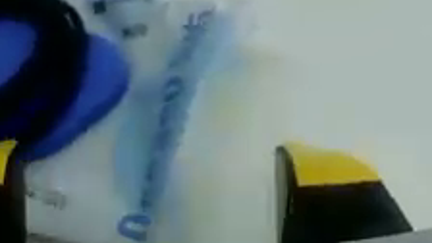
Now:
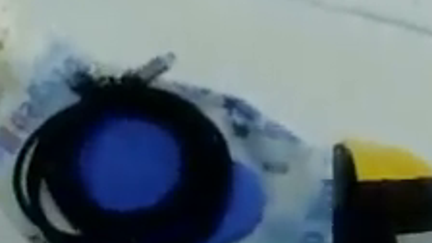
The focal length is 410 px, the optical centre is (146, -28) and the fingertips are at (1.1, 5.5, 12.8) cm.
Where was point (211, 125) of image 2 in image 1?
[66, 6]
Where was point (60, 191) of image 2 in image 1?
out of view
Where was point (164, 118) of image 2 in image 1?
[22, 12]
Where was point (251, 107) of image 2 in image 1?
out of view
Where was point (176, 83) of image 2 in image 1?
out of view
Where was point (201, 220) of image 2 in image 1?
[56, 99]
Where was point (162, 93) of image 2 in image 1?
out of view
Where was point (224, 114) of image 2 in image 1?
out of view
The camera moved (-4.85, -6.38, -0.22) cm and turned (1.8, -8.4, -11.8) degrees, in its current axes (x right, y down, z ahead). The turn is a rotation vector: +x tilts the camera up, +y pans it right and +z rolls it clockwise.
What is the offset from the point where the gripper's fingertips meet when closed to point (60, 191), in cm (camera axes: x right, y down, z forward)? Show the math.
In image 1: out of view, so can't triangulate
Depth by eye: about 18.6 cm
Right of the camera: about -4.4 cm
Down from the camera: about 11.3 cm
From the fingertips = (right, down, depth) - fingertips = (-4.4, 11.3, 18.6) - (1.1, 5.5, 12.8) = (-5.5, 5.8, 5.8) cm
Between the fingers? no
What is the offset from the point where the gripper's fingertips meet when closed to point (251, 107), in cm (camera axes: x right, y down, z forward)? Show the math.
In image 1: out of view, so can't triangulate
Depth by eye: about 21.3 cm
Right of the camera: about 5.8 cm
Down from the camera: about 7.5 cm
From the fingertips = (right, down, depth) - fingertips = (5.8, 7.5, 21.3) - (1.1, 5.5, 12.8) = (4.7, 2.0, 8.5) cm
Between the fingers? no
